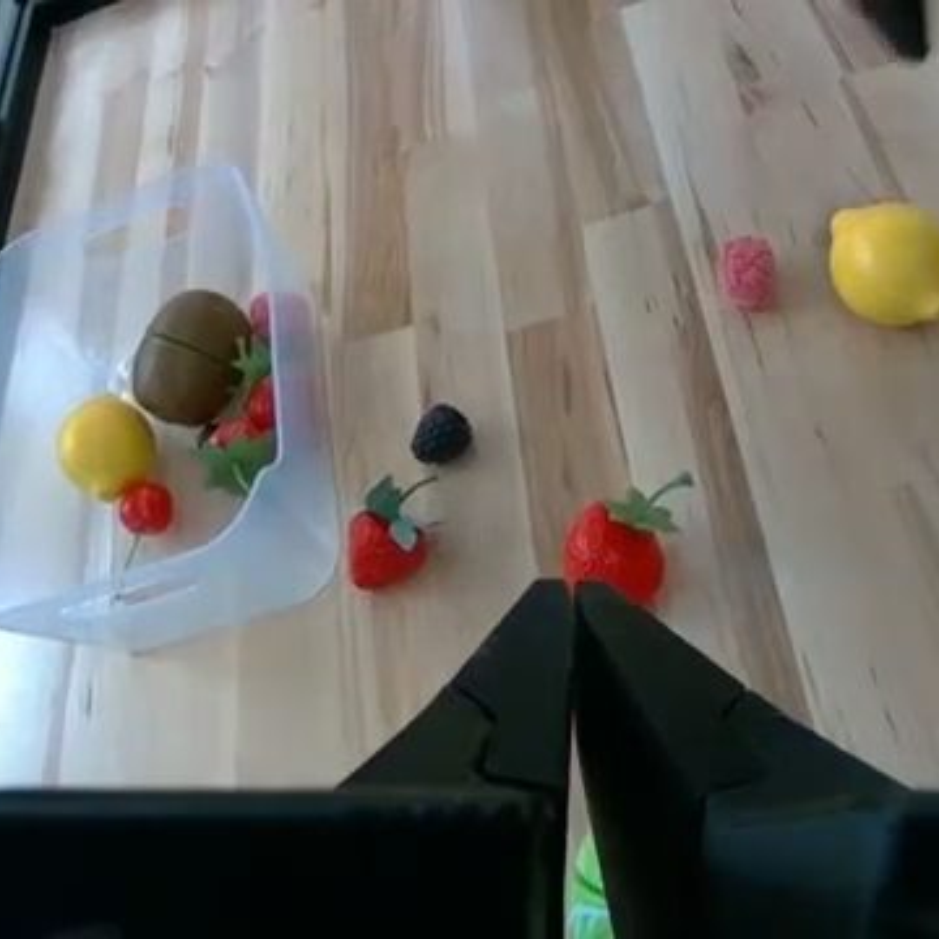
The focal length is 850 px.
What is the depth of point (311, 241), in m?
0.443
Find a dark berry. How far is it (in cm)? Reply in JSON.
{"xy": [444, 434], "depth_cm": 34.9}
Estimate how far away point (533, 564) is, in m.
0.329
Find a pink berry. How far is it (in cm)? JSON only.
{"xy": [747, 269], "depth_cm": 34.1}
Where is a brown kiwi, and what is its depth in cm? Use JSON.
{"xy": [189, 353], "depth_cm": 38.4}
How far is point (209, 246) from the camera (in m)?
0.464
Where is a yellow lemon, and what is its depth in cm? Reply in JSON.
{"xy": [105, 447], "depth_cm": 38.2}
